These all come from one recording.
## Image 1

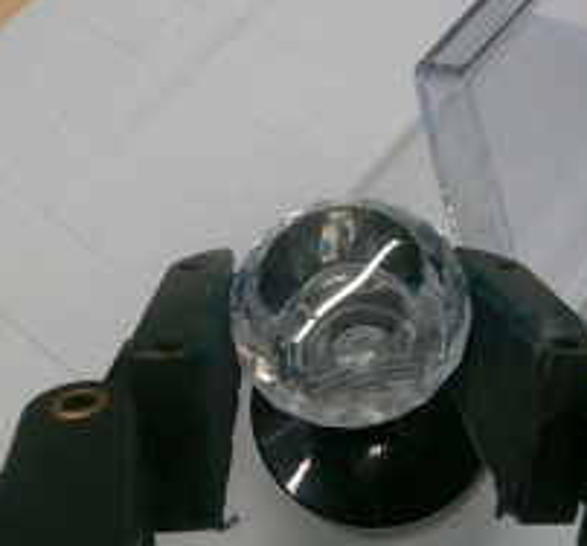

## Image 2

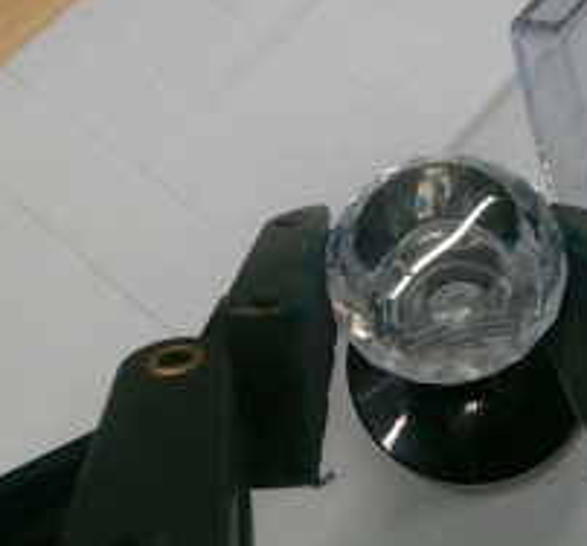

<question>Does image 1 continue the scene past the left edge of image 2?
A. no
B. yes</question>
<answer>A.</answer>
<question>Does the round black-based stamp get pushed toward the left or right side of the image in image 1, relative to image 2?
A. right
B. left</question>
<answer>B.</answer>
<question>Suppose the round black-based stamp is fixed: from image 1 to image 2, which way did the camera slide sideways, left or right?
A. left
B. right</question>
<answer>A.</answer>
